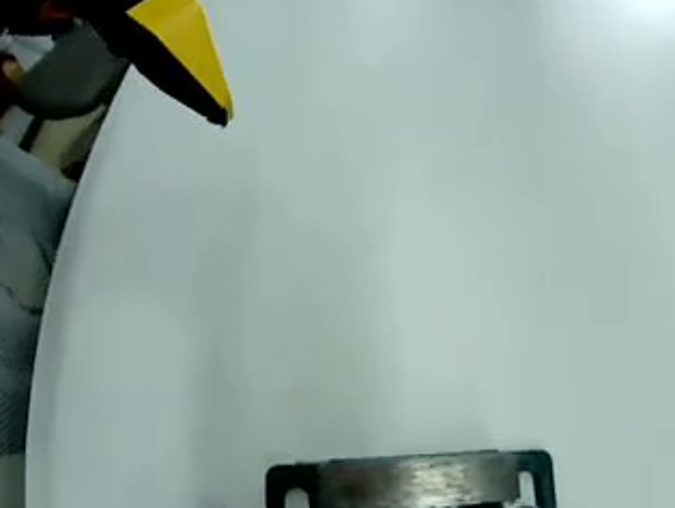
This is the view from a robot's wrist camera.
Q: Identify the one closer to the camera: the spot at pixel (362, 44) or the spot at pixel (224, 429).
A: the spot at pixel (224, 429)
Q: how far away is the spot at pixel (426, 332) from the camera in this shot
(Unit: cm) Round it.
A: approx. 23 cm
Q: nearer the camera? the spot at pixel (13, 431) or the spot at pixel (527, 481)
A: the spot at pixel (527, 481)
